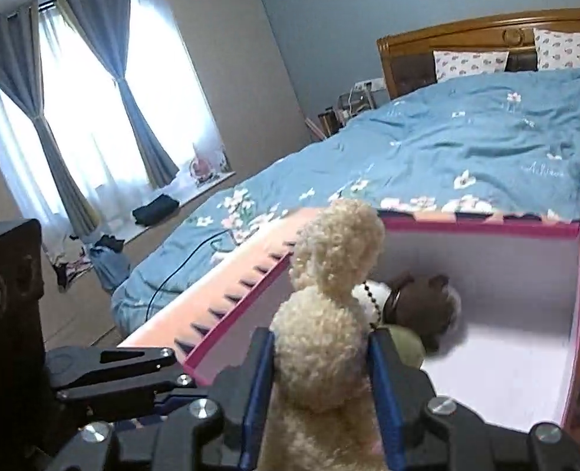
The z-distance from the camera to the spot at (265,67) is 264.1 centimetres.
The straight-line distance between the spot at (325,448) and the blue duvet located at (482,138) is 102.4 centimetres.
The rabbit located at (329,345) appears at a camera distance of 10.6 centimetres.
The distance from the camera to the blue duvet located at (482,138) is 90.3 centimetres.
